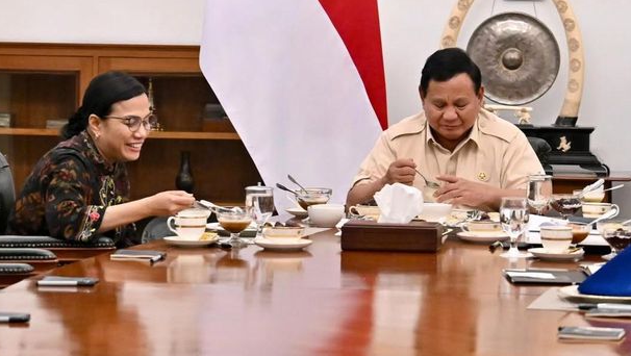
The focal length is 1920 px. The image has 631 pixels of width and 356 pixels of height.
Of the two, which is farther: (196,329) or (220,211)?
(220,211)

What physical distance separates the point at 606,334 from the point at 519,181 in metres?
4.15

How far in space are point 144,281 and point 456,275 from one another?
67cm

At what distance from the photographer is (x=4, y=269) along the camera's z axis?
14.7 ft

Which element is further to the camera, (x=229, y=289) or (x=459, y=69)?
(x=459, y=69)

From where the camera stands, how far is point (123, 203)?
5.90 m

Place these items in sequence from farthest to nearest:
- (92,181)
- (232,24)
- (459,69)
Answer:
(232,24)
(459,69)
(92,181)

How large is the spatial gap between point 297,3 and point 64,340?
23.2 ft

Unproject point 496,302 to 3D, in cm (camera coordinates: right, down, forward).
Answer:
(30, 21, 319)

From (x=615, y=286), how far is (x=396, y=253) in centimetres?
149

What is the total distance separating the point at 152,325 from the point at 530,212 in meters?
3.33

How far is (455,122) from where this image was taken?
6.75 meters

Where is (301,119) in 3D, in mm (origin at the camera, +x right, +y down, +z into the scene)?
(-69, -288, 9398)

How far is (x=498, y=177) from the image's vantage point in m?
6.88

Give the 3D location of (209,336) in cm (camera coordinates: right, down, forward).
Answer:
(-14, 21, 258)

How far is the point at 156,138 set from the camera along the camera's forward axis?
10049 mm

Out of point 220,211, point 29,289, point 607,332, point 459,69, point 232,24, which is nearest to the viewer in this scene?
point 607,332

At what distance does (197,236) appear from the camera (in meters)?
4.65

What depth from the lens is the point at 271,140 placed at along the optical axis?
936 centimetres

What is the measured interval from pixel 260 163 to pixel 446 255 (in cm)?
494

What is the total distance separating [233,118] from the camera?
936cm

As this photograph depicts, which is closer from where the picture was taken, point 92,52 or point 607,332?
point 607,332

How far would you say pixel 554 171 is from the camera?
8878 mm
